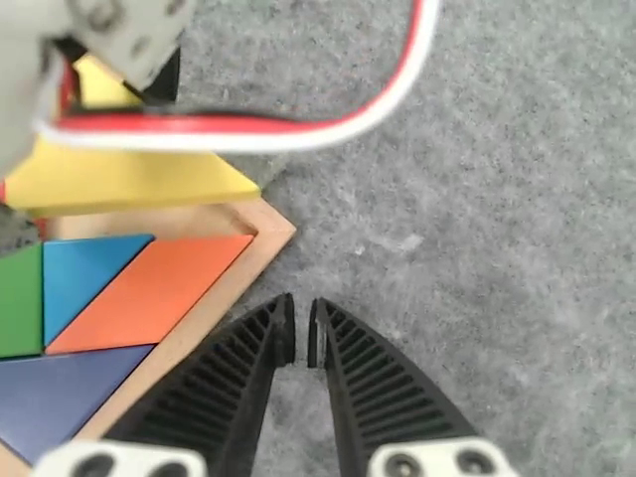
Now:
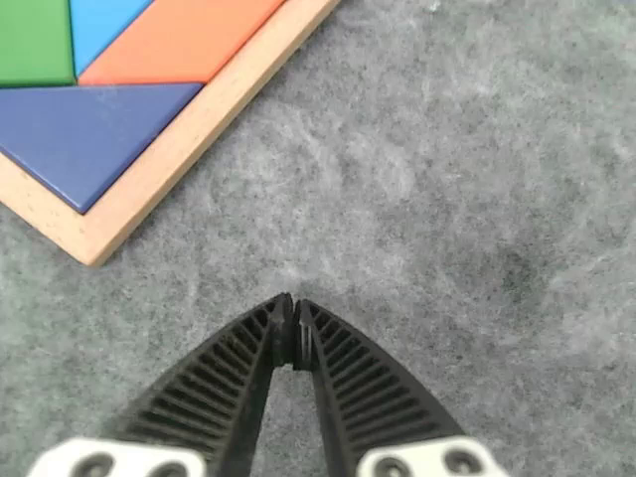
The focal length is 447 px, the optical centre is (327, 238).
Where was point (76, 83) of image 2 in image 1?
[43, 354]
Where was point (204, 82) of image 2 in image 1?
[155, 343]
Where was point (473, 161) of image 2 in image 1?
hidden
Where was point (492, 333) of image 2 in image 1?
out of view
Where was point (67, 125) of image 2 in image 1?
[33, 393]
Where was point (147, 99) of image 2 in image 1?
[103, 364]
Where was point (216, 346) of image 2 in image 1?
on the gripper
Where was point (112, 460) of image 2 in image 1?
on the gripper
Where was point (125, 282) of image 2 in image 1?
out of view
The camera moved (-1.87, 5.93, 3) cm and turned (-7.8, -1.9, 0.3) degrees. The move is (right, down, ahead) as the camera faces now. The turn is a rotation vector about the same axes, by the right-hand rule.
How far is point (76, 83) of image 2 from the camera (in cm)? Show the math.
Match in image 1: (43, 354)
Lens distortion: small
Corrected for the turn = (43, 354) rotated by (7.8, 1.9, -0.3) degrees = (71, 291)
Parallax in y = 291 - 83 = 208 px
Pixels from centre = 291 - 238 = 53 px
Depth = (focal length * move down - pixels from centre * move ahead) / parallax = (447 * 5.93 - 53 * 3) / 208 = (2650.71 - 159) / 208 = 2491.71 / 208 = 12.0 cm
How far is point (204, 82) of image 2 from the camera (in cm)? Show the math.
Match in image 1: (155, 343)
Lens distortion: small
Corrected for the turn = (155, 343) rotated by (7.8, 1.9, -0.3) degrees = (176, 280)
Parallax in y = 280 - 82 = 198 px
Pixels from centre = 280 - 238 = 42 px
Depth = (focal length * move down - pixels from centre * move ahead) / parallax = (447 * 5.93 - 42 * 3) / 198 = (2650.71 - 126) / 198 = 2524.71 / 198 = 12.8 cm
